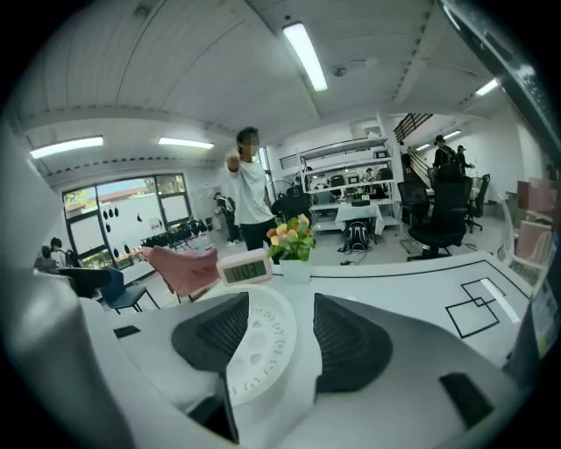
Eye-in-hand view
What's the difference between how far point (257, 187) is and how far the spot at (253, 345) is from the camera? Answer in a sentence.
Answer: The depth of point (257, 187) minus the depth of the spot at (253, 345) comes out to 101 cm.
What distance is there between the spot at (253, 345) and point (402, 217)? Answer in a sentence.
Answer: The distance from the spot at (253, 345) to point (402, 217) is 239 cm.
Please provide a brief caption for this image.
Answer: Gripper view of a tabletop in a busy workspace
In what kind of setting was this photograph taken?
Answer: A bright indoor workspace or laboratory
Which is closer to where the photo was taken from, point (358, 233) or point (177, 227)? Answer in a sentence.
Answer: In the depth comparison of point (358, 233) and point (177, 227), the closer one is point (358, 233).
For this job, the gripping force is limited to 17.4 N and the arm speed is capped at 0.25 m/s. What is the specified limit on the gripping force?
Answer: The gripping force is limited to 17.4 N.
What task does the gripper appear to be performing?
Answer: Reaching for a round white object
